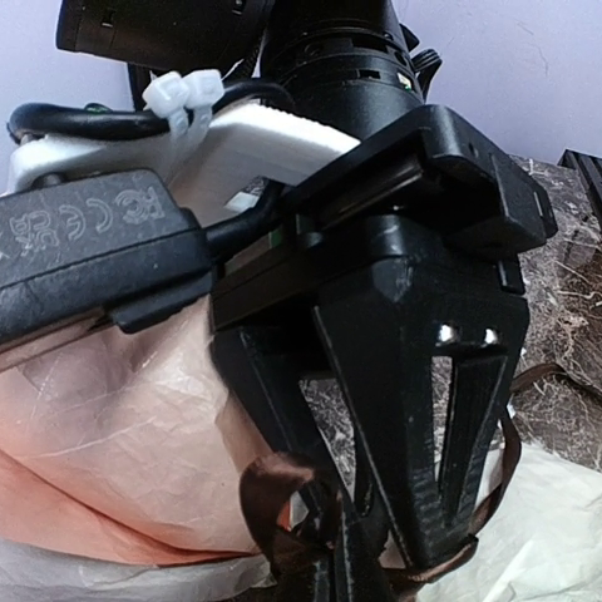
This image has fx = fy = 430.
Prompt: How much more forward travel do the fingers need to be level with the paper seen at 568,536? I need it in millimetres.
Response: Around 8 mm forward.

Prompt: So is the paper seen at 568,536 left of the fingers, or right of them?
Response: The answer is right.

